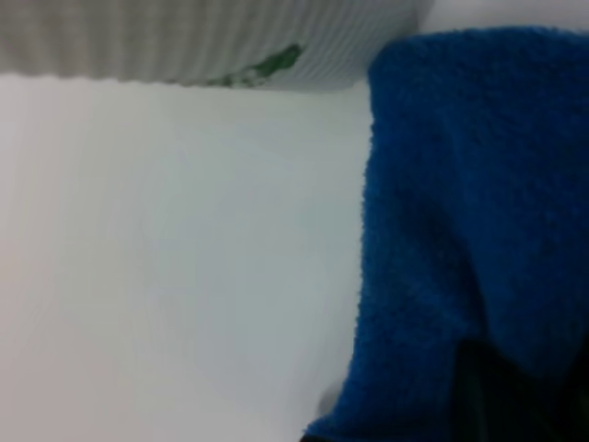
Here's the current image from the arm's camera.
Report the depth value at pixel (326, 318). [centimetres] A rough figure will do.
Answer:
16cm.
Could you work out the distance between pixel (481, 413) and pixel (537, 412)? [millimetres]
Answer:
10mm.
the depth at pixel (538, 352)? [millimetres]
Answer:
109mm.
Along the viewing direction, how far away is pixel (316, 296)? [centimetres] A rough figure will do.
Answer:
16cm.
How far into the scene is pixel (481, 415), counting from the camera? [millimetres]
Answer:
91mm.
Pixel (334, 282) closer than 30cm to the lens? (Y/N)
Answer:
Y.
